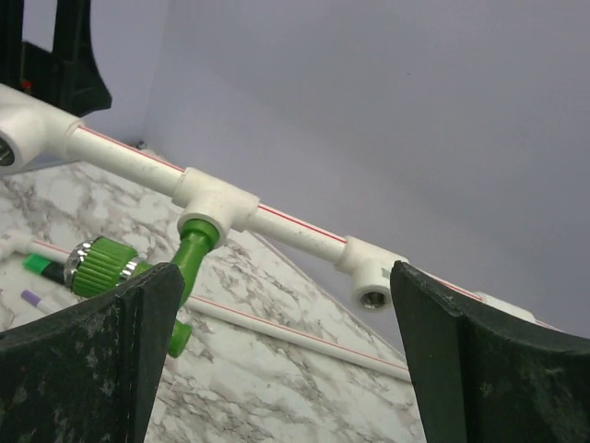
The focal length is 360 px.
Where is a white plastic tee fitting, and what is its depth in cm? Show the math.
Position in the image: (207, 198)
Edge pixels: (174, 194), (246, 225)
Size in the image = sqrt((246 - 174)^2 + (225 - 194)^2) = 78 px
Physical size: about 6.2 cm
Distance from the camera = focal length * physical size / size in the image = 360 * 6.2 / 78 = 28.6 cm
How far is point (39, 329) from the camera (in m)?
0.08
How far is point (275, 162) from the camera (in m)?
0.83
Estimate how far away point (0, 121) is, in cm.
23.8
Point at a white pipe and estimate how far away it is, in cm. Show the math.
Position in the image: (90, 147)
Edge pixels: (69, 140), (178, 180)
Size in the image = sqrt((178 - 69)^2 + (180 - 140)^2) = 116 px
Physical size: about 8.4 cm
Distance from the camera = focal length * physical size / size in the image = 360 * 8.4 / 116 = 26.1 cm
